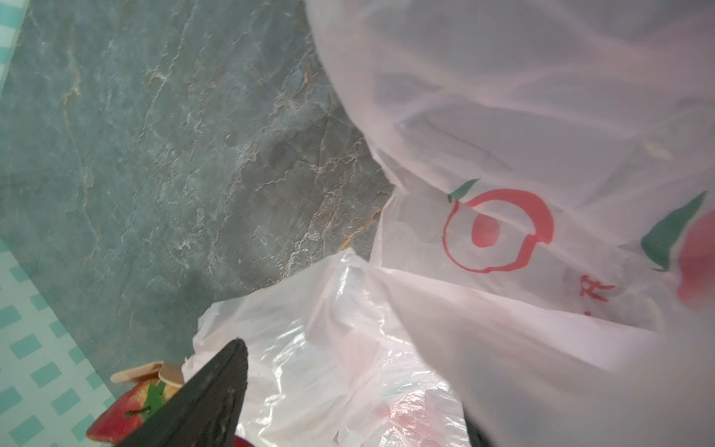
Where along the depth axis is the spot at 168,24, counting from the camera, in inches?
6.9 in
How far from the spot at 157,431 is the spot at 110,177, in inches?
11.8 in
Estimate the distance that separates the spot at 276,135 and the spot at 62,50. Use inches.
9.1 in
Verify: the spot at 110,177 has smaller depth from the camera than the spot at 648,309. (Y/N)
N
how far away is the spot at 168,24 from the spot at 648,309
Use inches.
13.1 in
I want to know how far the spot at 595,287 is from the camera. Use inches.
5.2 in
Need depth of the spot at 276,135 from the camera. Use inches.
6.8 in
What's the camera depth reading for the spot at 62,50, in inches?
8.8 in
